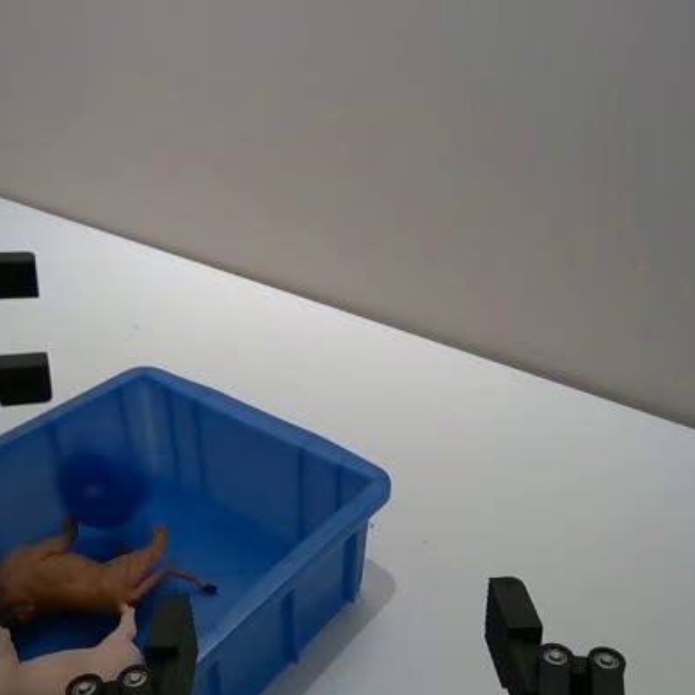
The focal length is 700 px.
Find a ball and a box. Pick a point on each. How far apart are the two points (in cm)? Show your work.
Ball: pixel (95, 484), depth ≈ 37.0 cm
Box: pixel (288, 466), depth ≈ 36.8 cm
Difference in the image plane ≈ 10.3 cm
Depth difference = 37.0 − 36.8 = 0.2 cm
Total distance = √(difference in the image plane² + depth difference²) = √(10.3² + 0.2²) = 10.3 cm
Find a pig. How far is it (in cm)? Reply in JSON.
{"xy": [11, 694], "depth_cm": 27.7}
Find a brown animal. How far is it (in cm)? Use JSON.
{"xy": [57, 582], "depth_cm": 32.9}
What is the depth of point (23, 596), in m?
0.325
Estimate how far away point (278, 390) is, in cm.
53.6
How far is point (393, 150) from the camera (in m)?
0.552
